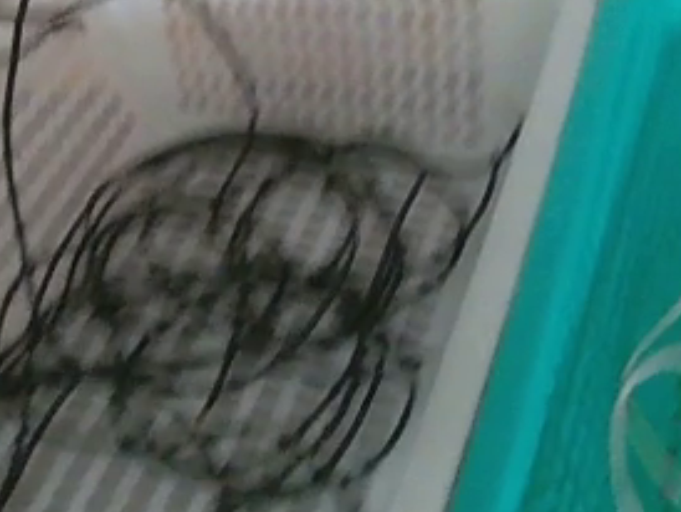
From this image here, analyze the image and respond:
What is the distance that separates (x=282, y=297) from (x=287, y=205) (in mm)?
58

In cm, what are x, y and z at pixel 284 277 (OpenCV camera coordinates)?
(-2.5, 0.9, 43.0)

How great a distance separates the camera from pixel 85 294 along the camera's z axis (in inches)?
17.34

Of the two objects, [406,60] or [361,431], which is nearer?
[361,431]

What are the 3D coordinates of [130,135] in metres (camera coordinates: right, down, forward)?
(-0.111, -0.064, 0.507)

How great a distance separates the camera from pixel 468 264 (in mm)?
416

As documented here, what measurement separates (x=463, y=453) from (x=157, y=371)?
0.185 meters

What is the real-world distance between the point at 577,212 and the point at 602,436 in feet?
0.265

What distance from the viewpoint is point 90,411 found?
40.5 centimetres

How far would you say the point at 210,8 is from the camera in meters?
0.467

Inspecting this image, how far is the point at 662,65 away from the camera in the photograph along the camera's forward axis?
1.410 feet

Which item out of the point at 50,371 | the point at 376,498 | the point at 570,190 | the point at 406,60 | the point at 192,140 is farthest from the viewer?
the point at 192,140

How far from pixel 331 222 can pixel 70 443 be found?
0.495 ft

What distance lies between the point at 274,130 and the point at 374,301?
12.6 centimetres

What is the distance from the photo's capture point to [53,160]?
46.5 cm

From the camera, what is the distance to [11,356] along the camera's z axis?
422mm

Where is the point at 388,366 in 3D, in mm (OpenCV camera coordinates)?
(19, 44, 393)

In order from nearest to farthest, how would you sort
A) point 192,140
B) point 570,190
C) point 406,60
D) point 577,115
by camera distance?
point 570,190 < point 577,115 < point 406,60 < point 192,140

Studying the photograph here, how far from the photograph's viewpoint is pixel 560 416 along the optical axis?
0.293 metres

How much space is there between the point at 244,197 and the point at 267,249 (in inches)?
1.50

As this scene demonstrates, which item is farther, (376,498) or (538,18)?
(538,18)

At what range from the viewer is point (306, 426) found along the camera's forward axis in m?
0.380

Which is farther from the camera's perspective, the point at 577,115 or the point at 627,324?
the point at 627,324
